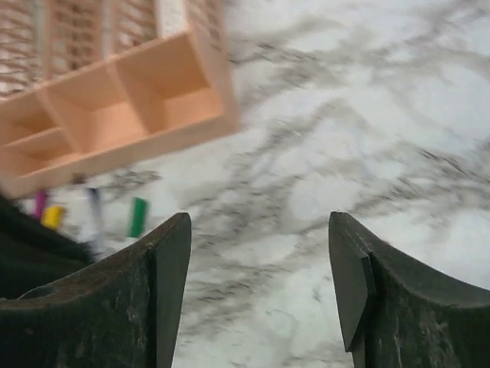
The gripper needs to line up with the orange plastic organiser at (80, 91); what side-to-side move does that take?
left 7.4 inches
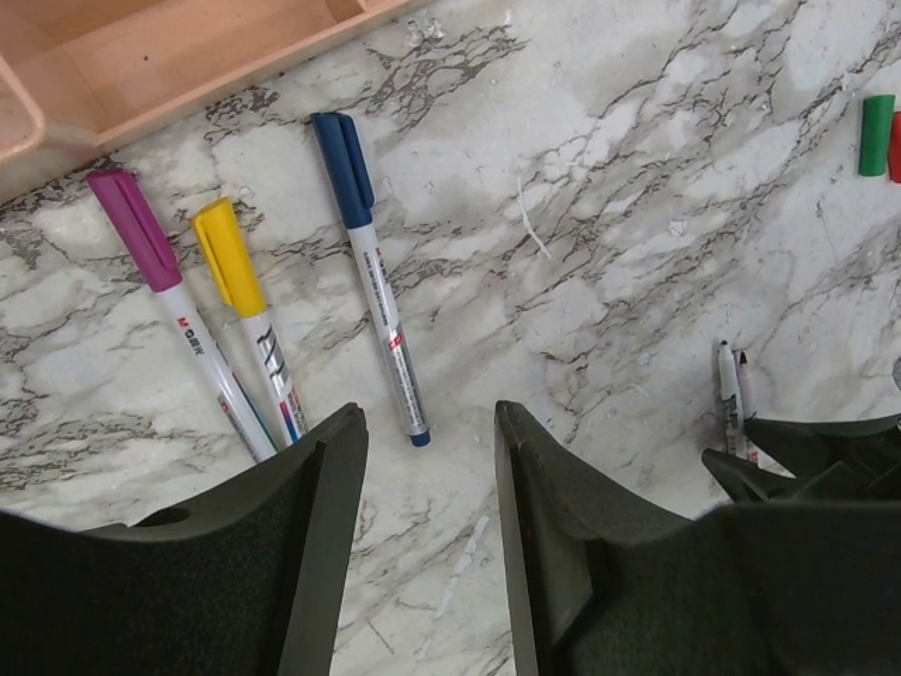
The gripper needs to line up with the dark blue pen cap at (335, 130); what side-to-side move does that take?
left 1.3 inches
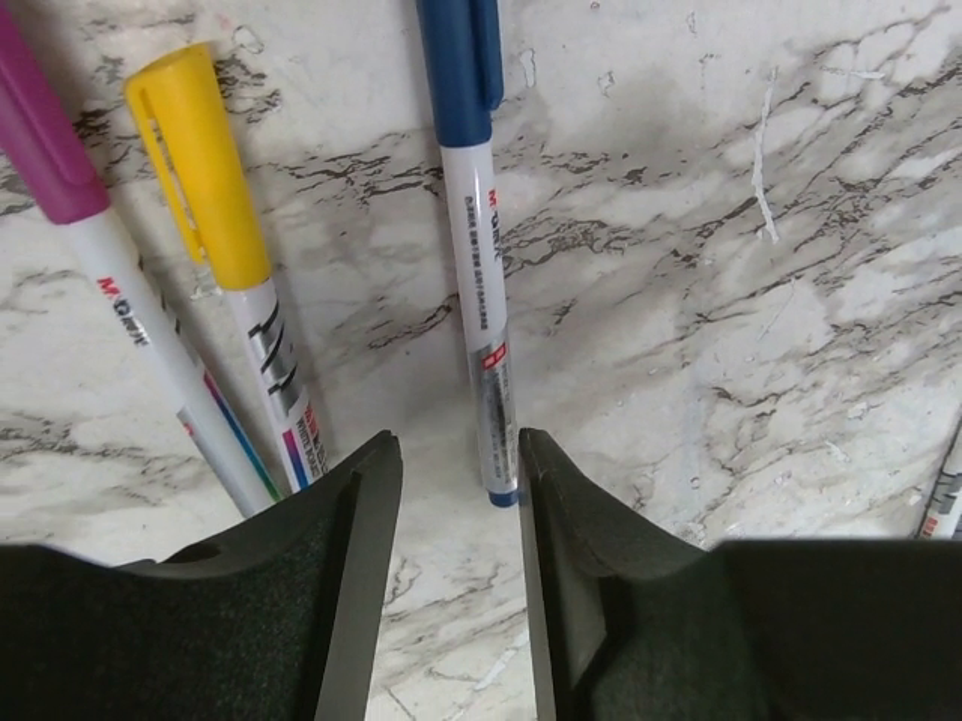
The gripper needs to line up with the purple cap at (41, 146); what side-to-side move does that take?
left 2.5 inches
